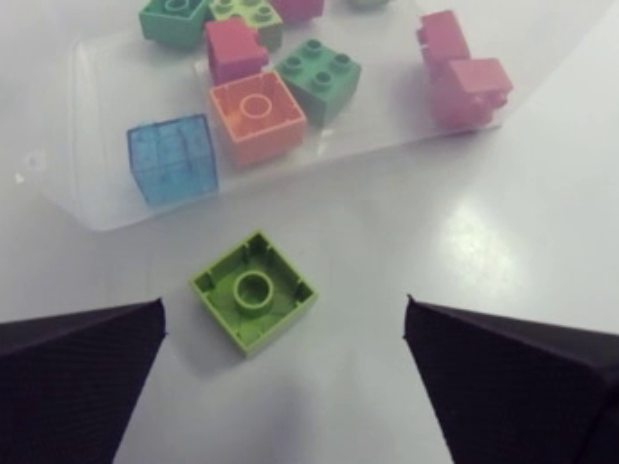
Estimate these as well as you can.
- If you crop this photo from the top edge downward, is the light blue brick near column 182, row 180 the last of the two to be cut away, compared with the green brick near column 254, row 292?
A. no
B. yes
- A.
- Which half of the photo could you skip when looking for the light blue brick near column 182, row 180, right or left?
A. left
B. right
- B.
